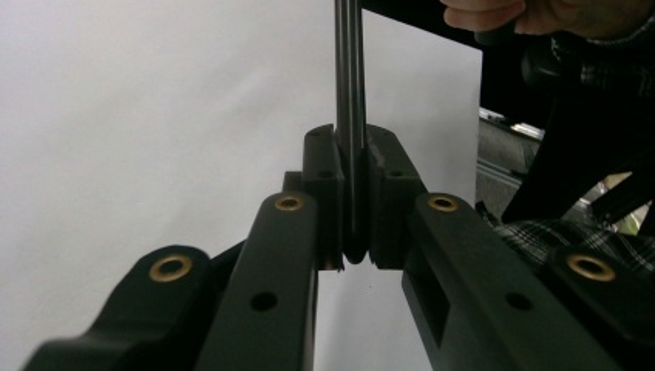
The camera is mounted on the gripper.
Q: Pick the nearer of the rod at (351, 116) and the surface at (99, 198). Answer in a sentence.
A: Between the surface at (99, 198) and the rod at (351, 116), the nearer to the camera turns out to be the rod at (351, 116).
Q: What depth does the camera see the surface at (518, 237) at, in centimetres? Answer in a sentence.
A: The surface at (518, 237) appears at a camera distance of 29.1 centimetres.
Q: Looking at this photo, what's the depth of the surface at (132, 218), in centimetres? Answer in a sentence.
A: The distance from the camera to the surface at (132, 218) is 19.8 centimetres.
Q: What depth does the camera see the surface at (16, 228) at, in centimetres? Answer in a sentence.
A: Relative to the camera, the surface at (16, 228) sits at a depth of 18.0 centimetres.
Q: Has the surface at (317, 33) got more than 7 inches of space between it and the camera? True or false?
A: true
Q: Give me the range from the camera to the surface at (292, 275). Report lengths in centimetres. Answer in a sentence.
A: The camera sees the surface at (292, 275) at a depth of 6.1 centimetres.
